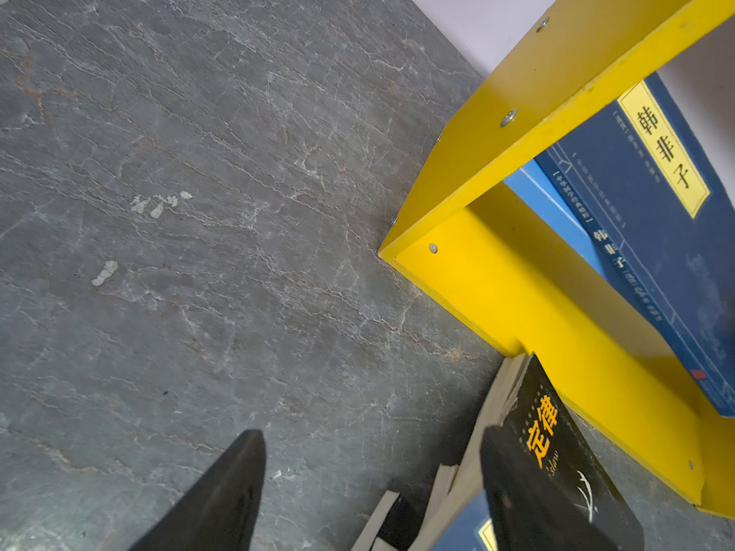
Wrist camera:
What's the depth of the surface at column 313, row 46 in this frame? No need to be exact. 32 cm.
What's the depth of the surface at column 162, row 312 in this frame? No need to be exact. 20 cm.
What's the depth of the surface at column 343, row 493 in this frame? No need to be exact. 22 cm.
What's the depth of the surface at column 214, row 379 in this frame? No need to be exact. 20 cm.
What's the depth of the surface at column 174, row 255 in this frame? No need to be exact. 21 cm.
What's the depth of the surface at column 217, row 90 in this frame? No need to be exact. 26 cm.
